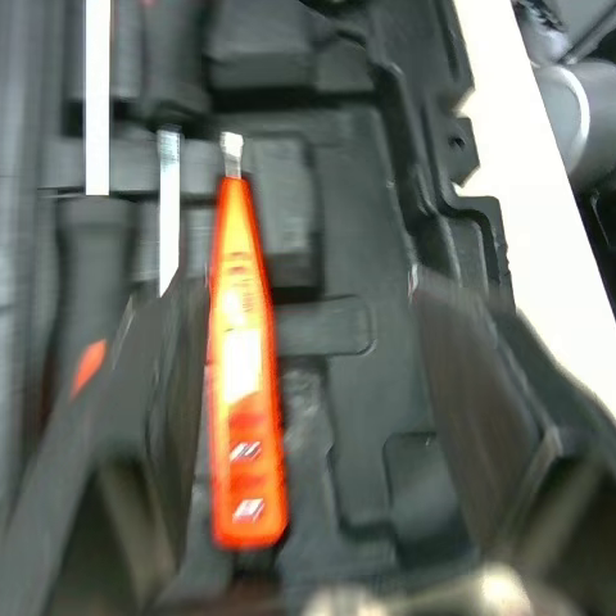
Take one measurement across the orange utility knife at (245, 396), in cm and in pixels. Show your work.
Actual span ≈ 12.1 cm
Endpoints: (235, 134), (251, 549)
Span in pixels = √((251 − 235)² + (549 − 134)²) = 415 px
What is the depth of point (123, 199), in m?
0.145
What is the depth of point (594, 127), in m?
0.322
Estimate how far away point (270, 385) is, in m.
0.140
